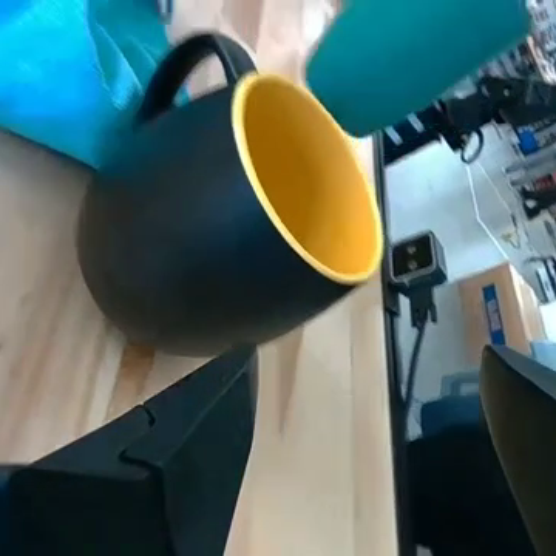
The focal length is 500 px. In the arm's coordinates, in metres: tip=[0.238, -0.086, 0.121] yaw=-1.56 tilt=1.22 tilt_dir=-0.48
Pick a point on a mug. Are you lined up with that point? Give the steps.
Mug: at (229, 229)
Spot straight below the gripper: (48, 478)
Error right in the picture ≈ -0.009 m, ignoring height (the point only appears right of the landing spot because of the viewpoint)
Error up in the picture ≈ 0.062 m
Picture right, in the arm's axes = (cos(yaw), sin(yaw)) = (cos(-1.56), sin(-1.56)) = (0.011, -1.000)
Picture up, in the arm's axes = (-sin(yaw), cos(yaw)) = (1.000, 0.011)
Move = error right · picture right + error up · picture up = -0.009 · (0.011, -1.000) + 0.062 · (1.000, 0.011) = (0.062, 0.010) m
New position = tip + move = (0.238, -0.086) + (0.062, 0.010) = (0.300, -0.076) m
Distance to move = √(0.062² + 0.010²) = 0.063 m
Lined up (within 0.02 m)? 0.063 ≥ 0.02, so no
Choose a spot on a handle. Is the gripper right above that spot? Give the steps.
Handle: at (209, 44)
Spot straight below the gripper: (48, 478)
Error right in the picture ≈ -0.028 m, ignoring height (the point only appears right of the landing spot because of the viewpoint)
Error up in the picture ≈ 0.161 m
Picture right, in the arm's axes = (cos(yaw), sin(yaw)) = (cos(-1.56), sin(-1.56)) = (0.011, -1.000)
Picture up, in the arm's axes = (-sin(yaw), cos(yaw)) = (1.000, 0.011)
Move = error right · picture right + error up · picture up = -0.028 · (0.011, -1.000) + 0.161 · (1.000, 0.011) = (0.161, 0.030) m
New position = tip + move = (0.238, -0.086) + (0.161, 0.030) = (0.399, -0.056) m
Distance to move = √(0.161² + 0.030²) = 0.164 m
Lined up (within 0.02 m)? 0.164 ≥ 0.02, so no
